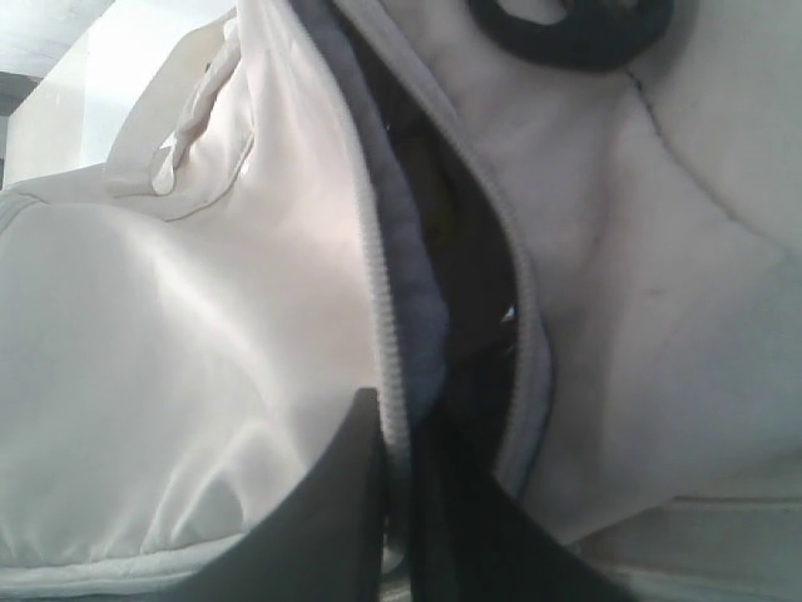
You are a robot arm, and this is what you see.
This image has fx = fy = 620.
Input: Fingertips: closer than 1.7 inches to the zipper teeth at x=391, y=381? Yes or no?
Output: yes
